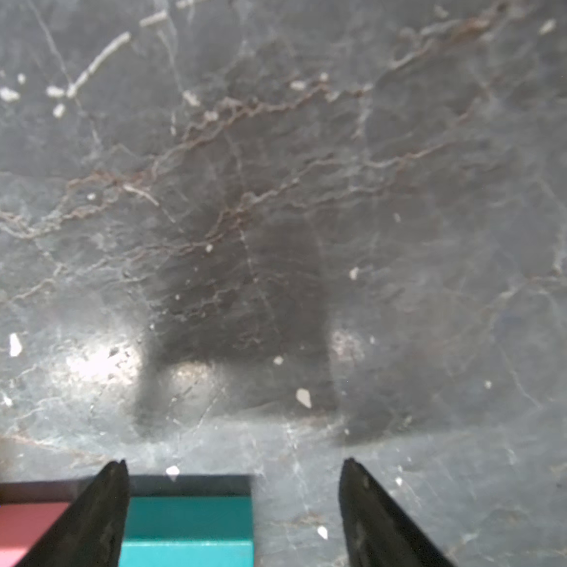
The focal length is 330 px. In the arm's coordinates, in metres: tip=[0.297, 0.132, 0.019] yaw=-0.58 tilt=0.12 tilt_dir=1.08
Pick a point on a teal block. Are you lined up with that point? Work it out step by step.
Teal block: at (188, 534)
Spot straight below the gripper: (243, 445)
Gap right in the image ≈ -0.017 m
Gap up in the image ≈ -0.023 m
Image right, in the arm's axes = (cos(yaw), sin(yaw)) = (cos(-0.58), sin(-0.58)) = (0.836, -0.548)
Image up, in the arm's axes = (-sin(yaw), cos(yaw)) = (0.548, 0.836)
Move = gap right × image right + gap up × image up = -0.017 × (0.836, -0.548) + (-0.023) × (0.548, 0.836) = (-0.027, -0.010) m
New position = tip + move = (0.297, 0.132) + (-0.027, -0.010) = (0.270, 0.122) m
Distance to move = √((-0.027)² + (-0.010)²) = 0.029 m
Lined up (within 0.02 m)? 0.029 ≥ 0.02, so no
